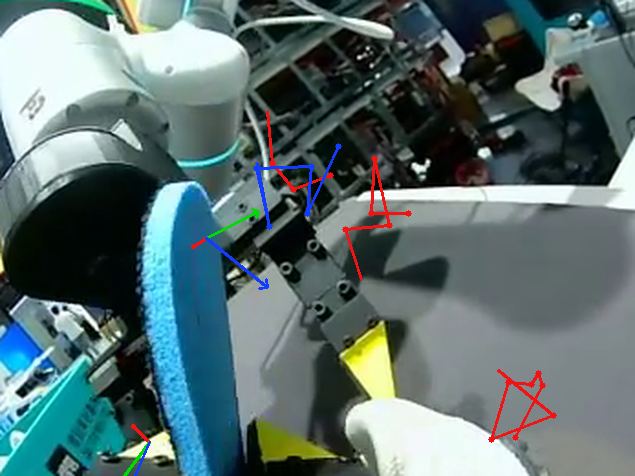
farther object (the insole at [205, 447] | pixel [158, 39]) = pixel [158, 39]
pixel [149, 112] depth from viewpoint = 0.20 metres
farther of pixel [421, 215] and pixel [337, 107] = pixel [337, 107]
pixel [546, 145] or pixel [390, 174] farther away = pixel [390, 174]
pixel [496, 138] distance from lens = 2.61 metres
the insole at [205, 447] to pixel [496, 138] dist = 3.00 metres
